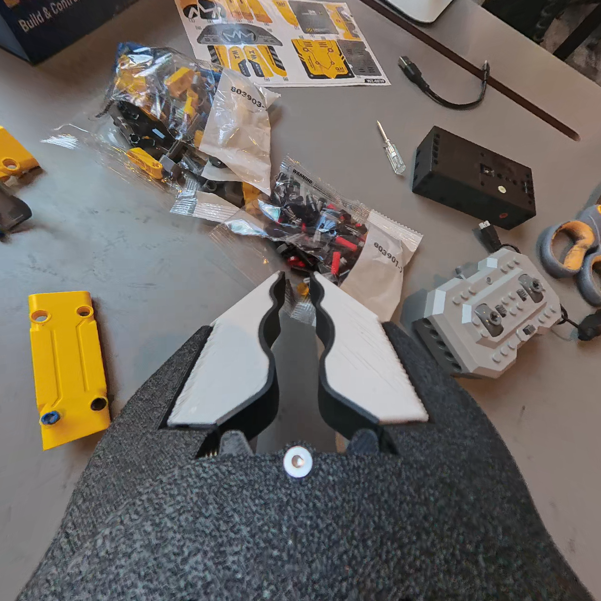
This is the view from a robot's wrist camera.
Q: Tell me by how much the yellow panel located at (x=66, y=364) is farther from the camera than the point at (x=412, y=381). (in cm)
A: 4.7
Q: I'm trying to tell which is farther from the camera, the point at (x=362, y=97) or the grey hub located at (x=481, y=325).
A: point at (x=362, y=97)
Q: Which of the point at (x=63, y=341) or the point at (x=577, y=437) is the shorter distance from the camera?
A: point at (x=63, y=341)
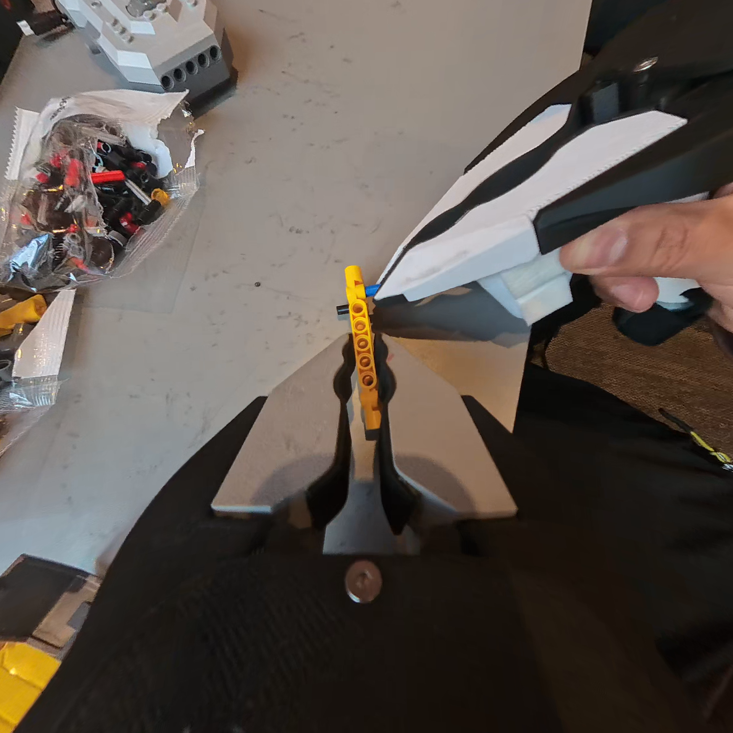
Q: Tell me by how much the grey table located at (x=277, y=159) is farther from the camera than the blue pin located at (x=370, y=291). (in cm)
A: 4.7
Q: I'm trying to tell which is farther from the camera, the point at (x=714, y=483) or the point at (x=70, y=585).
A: point at (x=714, y=483)
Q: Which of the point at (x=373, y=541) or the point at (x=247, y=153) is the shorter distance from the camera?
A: point at (x=373, y=541)
